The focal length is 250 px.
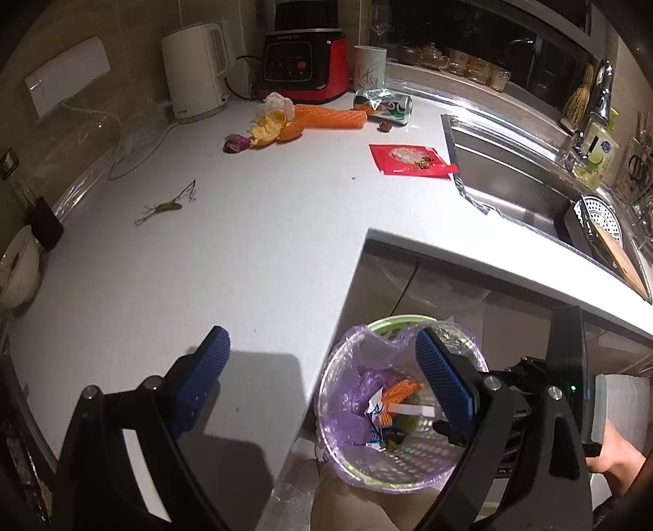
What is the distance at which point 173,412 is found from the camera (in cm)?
6.1

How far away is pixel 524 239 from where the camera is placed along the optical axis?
25.6cm

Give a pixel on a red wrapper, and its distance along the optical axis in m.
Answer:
(410,160), 0.328 m

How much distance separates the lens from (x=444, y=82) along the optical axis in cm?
50.3

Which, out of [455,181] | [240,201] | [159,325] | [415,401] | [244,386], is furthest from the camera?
[415,401]

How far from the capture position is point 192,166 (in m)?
0.343

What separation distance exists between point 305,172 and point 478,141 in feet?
1.696

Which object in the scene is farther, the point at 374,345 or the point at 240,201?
the point at 374,345

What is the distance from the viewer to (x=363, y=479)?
8.94 inches

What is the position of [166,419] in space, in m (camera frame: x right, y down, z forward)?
(-0.051, 0.050, 0.059)

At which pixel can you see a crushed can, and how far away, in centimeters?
(384, 107), 39.3 centimeters

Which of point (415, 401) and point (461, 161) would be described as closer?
point (415, 401)

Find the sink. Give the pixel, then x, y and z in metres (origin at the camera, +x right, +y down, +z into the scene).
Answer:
(510,180), at (0.538, -0.244, 0.538)

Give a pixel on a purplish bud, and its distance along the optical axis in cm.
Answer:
(237, 143), 35.4 cm

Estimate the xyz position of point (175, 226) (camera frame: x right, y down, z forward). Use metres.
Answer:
(-0.179, -0.048, 0.266)

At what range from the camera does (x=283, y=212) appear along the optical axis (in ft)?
0.895

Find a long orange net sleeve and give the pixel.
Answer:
(331,117)

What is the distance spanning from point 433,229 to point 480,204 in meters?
0.108

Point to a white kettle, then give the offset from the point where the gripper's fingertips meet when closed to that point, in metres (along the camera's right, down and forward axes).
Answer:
(196,70), offset (-0.281, -0.472, 0.250)

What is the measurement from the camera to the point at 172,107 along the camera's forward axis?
450 millimetres

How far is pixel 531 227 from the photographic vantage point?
27.0cm

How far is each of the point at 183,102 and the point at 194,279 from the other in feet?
1.614

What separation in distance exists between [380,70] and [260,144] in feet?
1.326
